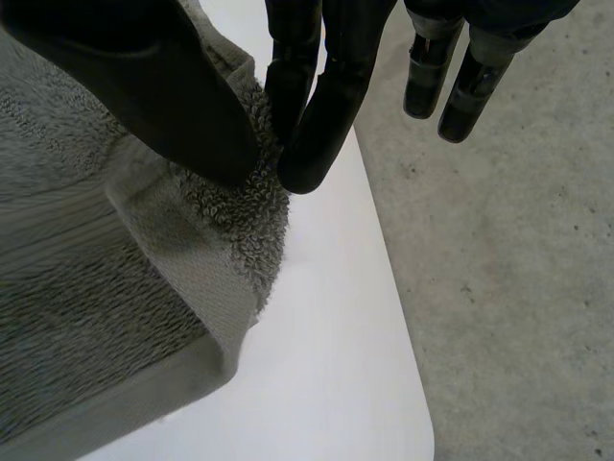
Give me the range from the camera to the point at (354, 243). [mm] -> Its depth is about 543 mm.
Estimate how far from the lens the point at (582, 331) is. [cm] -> 49.0 cm from the camera.
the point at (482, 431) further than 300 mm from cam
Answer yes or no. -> Yes.
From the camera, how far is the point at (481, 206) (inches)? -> 21.8 in or so.
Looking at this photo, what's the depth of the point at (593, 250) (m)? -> It's about 0.482 m away.
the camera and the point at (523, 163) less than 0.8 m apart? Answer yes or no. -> Yes.
